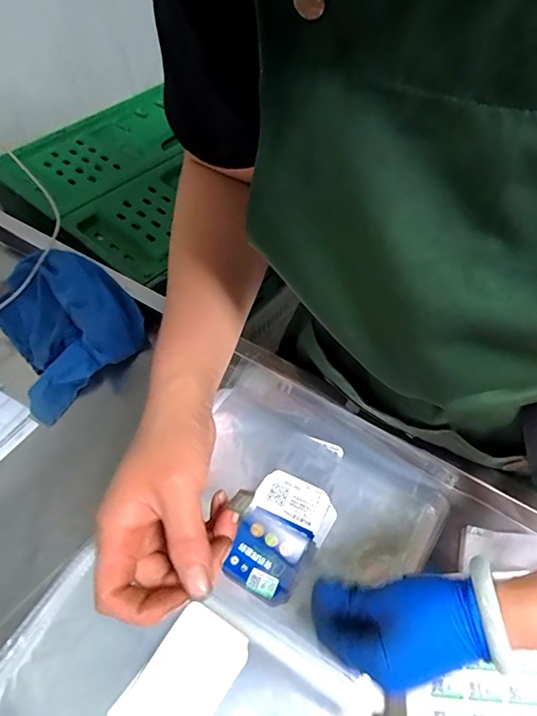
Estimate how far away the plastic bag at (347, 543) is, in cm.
43.6
